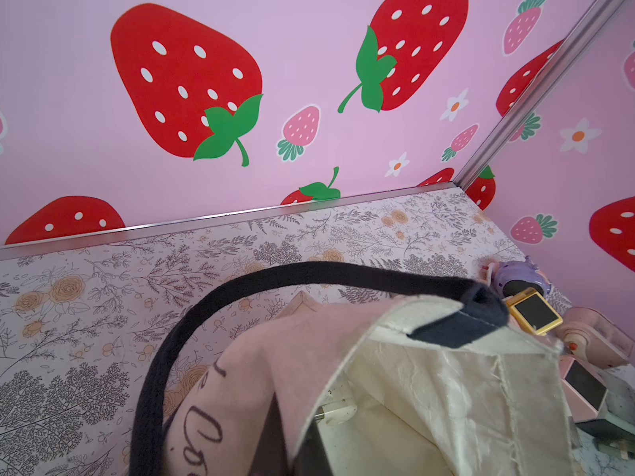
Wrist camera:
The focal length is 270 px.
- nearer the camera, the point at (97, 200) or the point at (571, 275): the point at (97, 200)
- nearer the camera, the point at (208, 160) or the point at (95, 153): the point at (95, 153)
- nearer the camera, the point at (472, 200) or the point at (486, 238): the point at (486, 238)
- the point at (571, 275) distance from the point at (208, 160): 786 mm
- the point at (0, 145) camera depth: 273 mm
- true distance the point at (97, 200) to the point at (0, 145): 110 mm
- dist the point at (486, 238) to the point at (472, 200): 184 mm
